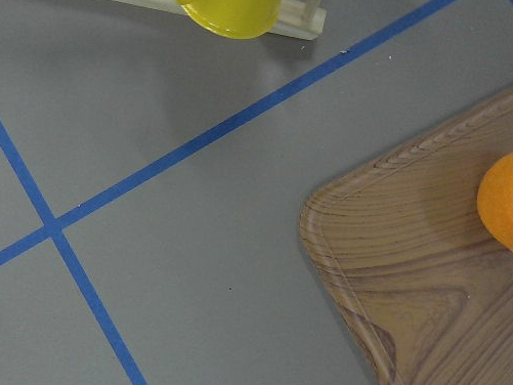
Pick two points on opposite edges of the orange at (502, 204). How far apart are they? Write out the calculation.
True size ≈ 5.9 cm
Edges: (502, 158), (502, 244)
Size in the image = 244 - 158 = 86 px
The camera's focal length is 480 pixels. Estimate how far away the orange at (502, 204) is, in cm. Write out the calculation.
Distance from the camera = focal length · true size / size in the image = 480 · 5.9 / 86 = 32.9 cm
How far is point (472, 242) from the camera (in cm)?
34.8
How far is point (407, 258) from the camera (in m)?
0.350
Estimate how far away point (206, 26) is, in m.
0.309
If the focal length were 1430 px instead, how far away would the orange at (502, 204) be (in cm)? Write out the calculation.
Distance from the camera = focal length · true size / size in the image = 1430 · 5.9 / 86 = 98.1 cm
